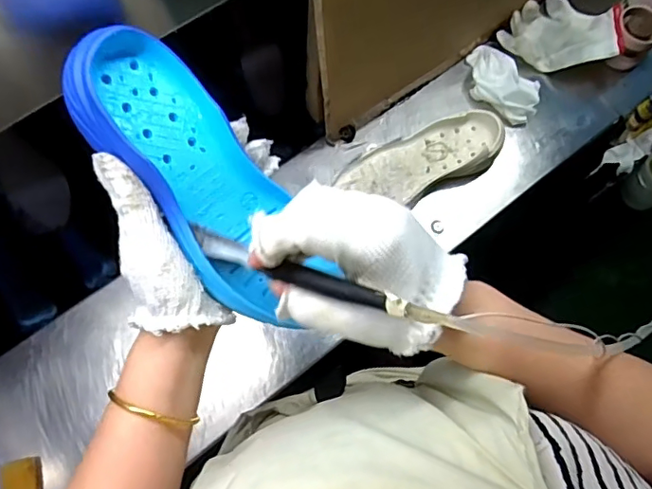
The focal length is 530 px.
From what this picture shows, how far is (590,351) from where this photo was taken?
1.025 feet

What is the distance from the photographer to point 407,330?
0.977 ft

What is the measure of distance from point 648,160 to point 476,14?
14.59 inches

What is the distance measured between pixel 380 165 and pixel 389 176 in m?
0.021

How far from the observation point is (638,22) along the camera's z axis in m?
0.744

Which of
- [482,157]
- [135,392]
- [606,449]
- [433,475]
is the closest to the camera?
[433,475]

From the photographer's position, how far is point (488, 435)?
264 mm

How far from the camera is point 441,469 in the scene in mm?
247

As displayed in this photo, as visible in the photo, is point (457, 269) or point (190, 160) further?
point (190, 160)

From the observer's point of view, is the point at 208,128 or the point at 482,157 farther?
the point at 482,157

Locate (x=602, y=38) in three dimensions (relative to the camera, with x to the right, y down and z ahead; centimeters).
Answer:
(40.0, -29.9, 73.9)

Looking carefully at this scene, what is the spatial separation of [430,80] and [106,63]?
0.526 meters

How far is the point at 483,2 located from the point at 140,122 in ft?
1.751

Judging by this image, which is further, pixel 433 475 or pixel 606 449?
pixel 606 449

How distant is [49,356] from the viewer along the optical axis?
0.662m

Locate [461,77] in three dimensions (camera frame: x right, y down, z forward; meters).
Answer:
(0.203, -0.251, 0.782)

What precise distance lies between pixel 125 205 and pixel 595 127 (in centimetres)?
68.3

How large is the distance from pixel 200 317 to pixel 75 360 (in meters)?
0.379

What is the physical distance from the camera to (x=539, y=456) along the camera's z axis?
0.786 ft

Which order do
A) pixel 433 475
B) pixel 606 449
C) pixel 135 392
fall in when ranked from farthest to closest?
pixel 135 392
pixel 606 449
pixel 433 475

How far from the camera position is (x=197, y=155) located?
0.374m

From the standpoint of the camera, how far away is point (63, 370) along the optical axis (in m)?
0.654

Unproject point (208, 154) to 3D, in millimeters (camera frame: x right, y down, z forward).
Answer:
(-82, -63, 378)
